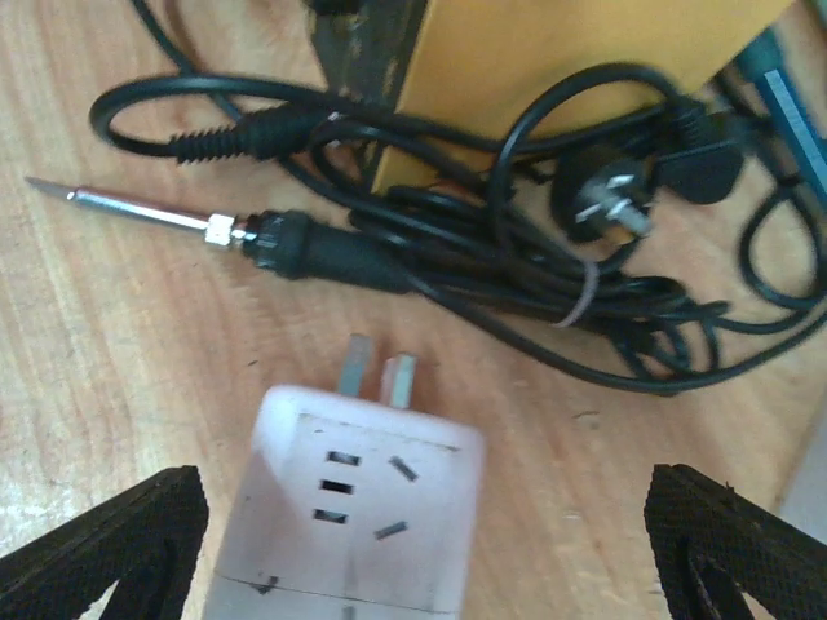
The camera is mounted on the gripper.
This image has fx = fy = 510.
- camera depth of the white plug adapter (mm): 112
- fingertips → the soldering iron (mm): 126
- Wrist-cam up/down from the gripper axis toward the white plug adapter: down
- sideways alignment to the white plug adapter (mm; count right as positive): -17
